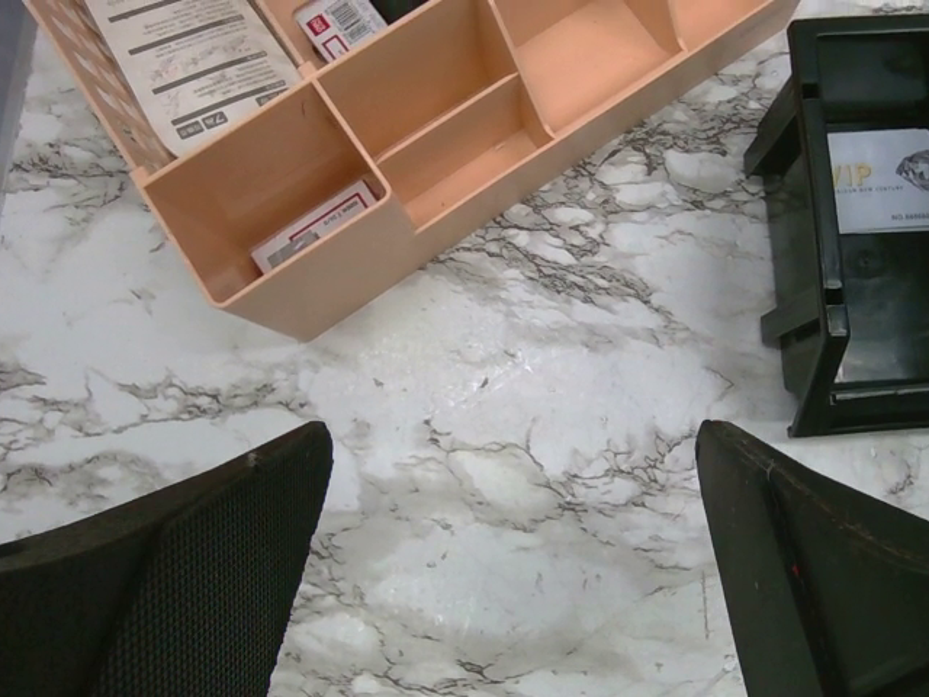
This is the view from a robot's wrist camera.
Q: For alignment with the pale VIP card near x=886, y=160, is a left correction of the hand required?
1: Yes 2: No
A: 2
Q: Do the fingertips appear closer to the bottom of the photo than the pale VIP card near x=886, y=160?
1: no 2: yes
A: 2
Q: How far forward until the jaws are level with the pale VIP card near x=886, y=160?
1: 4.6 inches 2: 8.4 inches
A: 2
